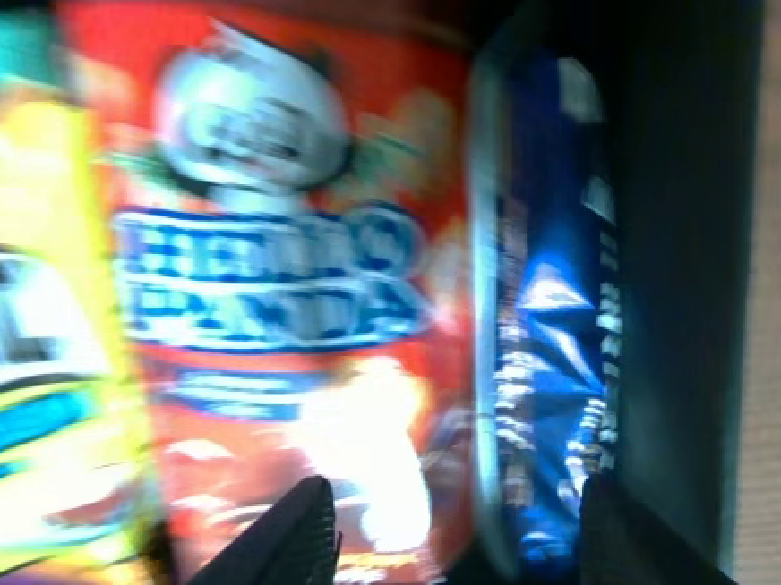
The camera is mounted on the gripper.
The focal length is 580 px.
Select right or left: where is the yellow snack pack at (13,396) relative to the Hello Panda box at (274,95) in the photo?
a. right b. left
b.
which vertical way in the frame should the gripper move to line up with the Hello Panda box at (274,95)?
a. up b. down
a.
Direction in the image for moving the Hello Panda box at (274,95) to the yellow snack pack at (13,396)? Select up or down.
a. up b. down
b.
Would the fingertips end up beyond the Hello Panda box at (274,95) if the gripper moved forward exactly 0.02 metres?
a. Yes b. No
b.
